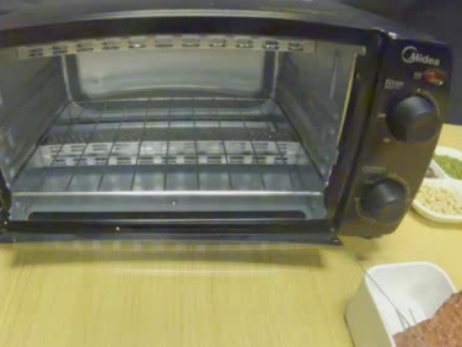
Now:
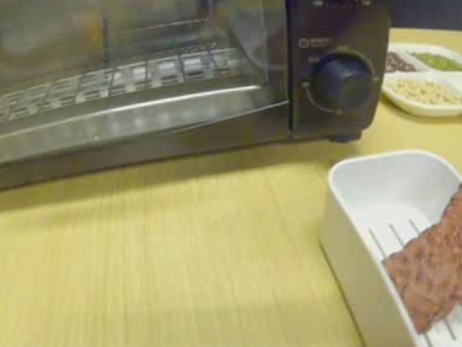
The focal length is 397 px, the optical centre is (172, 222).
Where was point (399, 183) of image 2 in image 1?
[410, 281]
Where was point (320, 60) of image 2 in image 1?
[373, 183]
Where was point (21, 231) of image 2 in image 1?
[102, 275]
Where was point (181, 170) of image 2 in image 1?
[240, 243]
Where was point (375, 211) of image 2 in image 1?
[390, 297]
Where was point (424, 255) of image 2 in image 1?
[418, 337]
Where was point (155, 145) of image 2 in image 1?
[228, 223]
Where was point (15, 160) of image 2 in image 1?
[108, 214]
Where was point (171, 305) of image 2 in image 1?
out of view
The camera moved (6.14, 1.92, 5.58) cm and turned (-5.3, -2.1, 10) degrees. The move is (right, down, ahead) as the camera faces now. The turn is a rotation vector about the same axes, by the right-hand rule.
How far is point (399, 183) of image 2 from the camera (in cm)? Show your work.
In image 1: (410, 281)
Lens distortion: too large to triangulate
Depth ≈ 18.4 cm
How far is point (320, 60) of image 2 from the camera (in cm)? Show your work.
In image 1: (373, 183)
Lens distortion: too large to triangulate
Depth ≈ 18.7 cm
